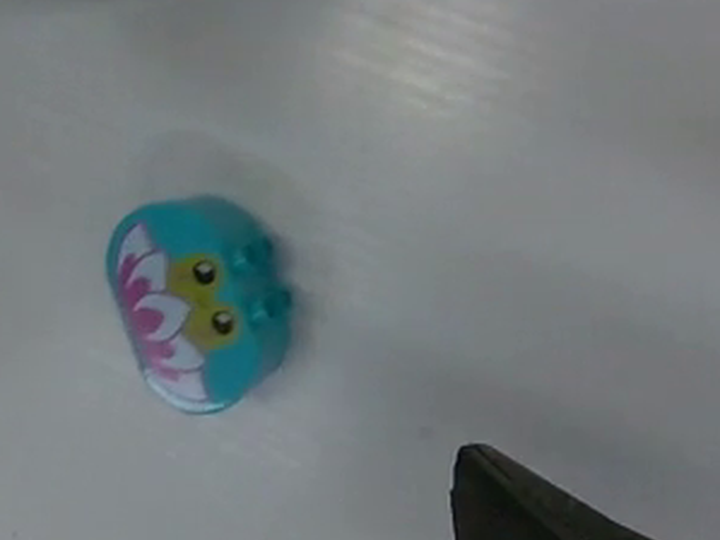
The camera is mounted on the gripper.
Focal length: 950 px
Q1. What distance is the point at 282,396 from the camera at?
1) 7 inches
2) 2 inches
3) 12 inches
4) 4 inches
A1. 3) 12 inches

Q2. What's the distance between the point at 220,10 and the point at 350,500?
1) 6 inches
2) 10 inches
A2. 1) 6 inches

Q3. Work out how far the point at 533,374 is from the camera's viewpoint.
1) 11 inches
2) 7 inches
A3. 1) 11 inches

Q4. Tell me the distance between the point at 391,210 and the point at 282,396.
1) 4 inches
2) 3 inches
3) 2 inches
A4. 2) 3 inches

